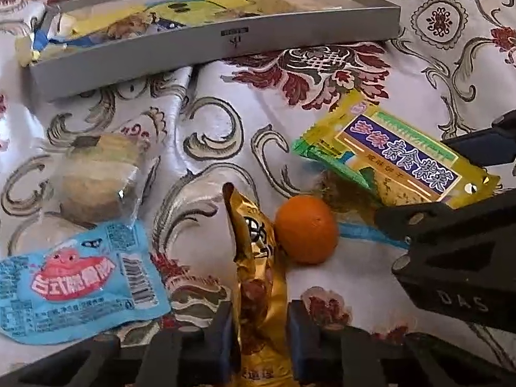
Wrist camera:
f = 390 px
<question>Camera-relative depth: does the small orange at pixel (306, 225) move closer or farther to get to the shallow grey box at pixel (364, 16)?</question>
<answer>farther</answer>
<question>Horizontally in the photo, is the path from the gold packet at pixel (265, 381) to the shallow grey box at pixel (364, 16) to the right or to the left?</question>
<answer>right</answer>
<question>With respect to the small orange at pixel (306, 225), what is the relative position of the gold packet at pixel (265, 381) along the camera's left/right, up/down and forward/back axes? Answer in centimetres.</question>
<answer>left: 2.2 cm, down: 5.7 cm, back: 6.4 cm</answer>
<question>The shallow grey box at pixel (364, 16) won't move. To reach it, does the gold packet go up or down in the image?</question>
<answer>up</answer>
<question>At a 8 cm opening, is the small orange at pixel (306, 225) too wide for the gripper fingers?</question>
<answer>no</answer>
